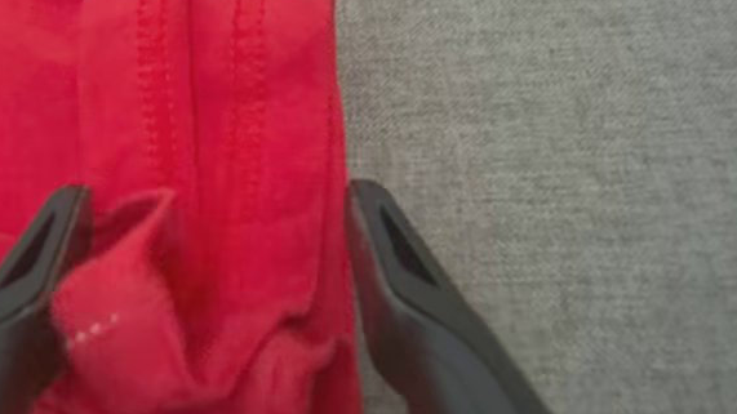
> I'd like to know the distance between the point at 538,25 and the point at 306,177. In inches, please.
approx. 2.2 inches
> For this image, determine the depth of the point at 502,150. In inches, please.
approx. 4.6 inches
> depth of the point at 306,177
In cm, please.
approx. 10.4 centimetres
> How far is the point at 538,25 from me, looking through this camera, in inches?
approx. 5.0 inches
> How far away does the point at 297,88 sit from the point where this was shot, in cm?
approx. 10.8 centimetres
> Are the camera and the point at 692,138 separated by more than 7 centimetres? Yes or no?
yes
